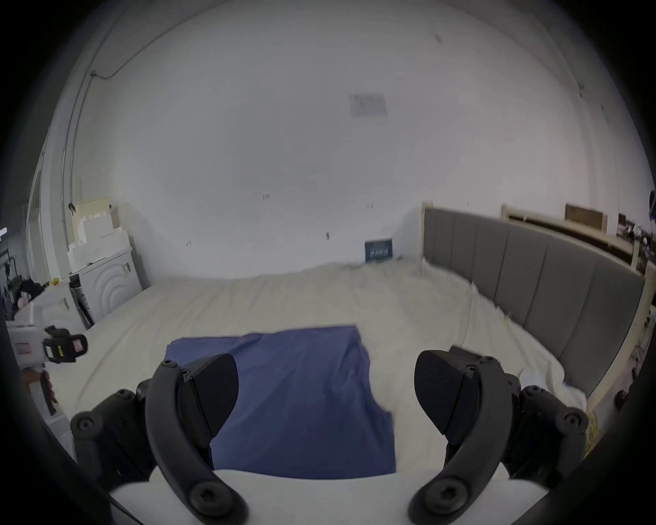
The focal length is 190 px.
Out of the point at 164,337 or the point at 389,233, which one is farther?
the point at 389,233

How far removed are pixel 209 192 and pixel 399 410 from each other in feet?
4.56

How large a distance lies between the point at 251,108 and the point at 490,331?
5.093 feet

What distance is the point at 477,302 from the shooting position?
526mm

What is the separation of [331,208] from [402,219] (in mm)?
444

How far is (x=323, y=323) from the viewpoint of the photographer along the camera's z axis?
0.61m

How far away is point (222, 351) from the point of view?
494mm

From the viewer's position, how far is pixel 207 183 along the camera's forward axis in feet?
3.35

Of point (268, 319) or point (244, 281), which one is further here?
point (244, 281)

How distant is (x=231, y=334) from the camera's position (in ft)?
1.91

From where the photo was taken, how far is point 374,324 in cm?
57.4

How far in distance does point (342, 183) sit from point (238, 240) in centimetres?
72.9

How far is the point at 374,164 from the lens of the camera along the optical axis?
1030mm

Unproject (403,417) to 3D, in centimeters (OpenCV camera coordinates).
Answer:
(14.8, 30.4, 28.3)

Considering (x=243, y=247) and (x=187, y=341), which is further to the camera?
(x=243, y=247)

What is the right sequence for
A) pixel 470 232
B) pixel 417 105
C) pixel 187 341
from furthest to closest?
1. pixel 417 105
2. pixel 470 232
3. pixel 187 341

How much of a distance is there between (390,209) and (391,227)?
0.12 metres

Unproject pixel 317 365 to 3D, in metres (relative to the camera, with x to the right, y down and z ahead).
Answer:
(-0.027, 0.250, 0.431)

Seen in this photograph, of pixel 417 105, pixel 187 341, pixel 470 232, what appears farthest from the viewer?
pixel 417 105

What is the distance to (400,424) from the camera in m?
0.27

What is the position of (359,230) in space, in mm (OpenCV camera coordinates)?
(188, -196, 1151)

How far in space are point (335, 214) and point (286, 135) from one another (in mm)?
565

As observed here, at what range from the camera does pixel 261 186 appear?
105.2 centimetres
